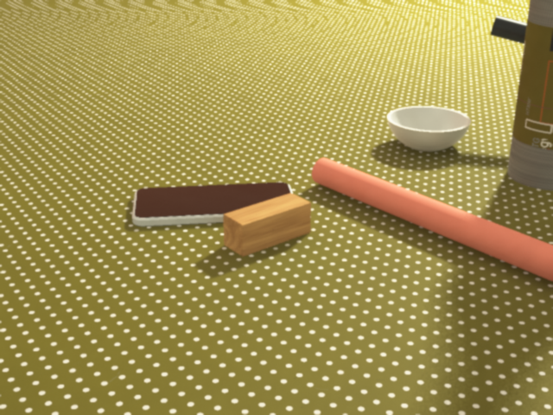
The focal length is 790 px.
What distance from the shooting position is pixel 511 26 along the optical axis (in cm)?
85.6

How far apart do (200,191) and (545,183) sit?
0.32 meters

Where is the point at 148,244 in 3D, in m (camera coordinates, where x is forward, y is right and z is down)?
(0.641, -0.104, 0.030)

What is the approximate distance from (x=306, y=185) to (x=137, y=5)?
989mm

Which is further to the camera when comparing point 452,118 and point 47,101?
point 47,101

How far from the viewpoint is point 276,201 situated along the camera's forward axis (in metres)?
0.65

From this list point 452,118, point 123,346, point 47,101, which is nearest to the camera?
point 123,346

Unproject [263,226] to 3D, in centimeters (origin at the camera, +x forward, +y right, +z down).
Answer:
(62.4, -1.1, 1.5)

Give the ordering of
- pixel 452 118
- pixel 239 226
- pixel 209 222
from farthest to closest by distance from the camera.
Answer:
1. pixel 452 118
2. pixel 209 222
3. pixel 239 226

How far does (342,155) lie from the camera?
0.83 m

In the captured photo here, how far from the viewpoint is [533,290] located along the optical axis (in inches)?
22.62

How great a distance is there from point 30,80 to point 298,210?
596 millimetres

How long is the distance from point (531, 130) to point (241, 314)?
1.154 ft

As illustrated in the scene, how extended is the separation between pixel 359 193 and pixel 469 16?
0.93 m

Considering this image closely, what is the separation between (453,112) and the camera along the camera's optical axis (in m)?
0.87

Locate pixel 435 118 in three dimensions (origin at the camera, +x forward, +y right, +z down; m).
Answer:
(0.879, 0.177, -0.098)

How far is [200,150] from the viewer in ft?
2.76

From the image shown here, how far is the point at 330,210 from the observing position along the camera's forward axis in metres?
0.70

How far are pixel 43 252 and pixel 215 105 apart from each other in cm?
40.8

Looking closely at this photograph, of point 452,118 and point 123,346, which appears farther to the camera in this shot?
point 452,118

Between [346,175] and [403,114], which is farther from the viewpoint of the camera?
[403,114]

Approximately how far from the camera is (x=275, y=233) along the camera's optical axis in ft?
2.08

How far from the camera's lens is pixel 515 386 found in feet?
1.55
